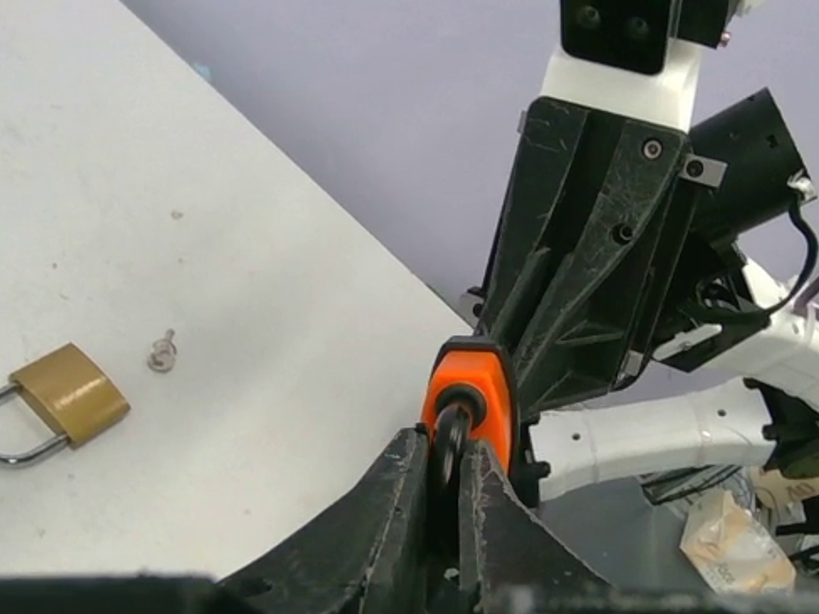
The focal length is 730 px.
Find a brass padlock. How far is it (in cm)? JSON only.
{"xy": [62, 383], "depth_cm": 51.6}
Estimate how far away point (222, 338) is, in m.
0.641
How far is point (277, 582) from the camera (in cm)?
7.4
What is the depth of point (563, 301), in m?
0.236
